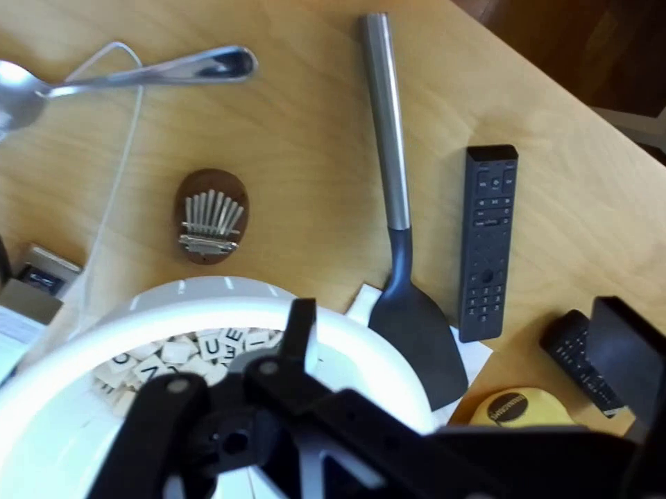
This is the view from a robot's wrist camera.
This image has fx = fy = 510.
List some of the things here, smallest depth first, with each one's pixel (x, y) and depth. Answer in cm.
- black remote control: [491, 170], 42.6 cm
- black spatula: [404, 315], 47.0 cm
- black remote control: [565, 339], 51.8 cm
- white paper: [474, 355], 52.6 cm

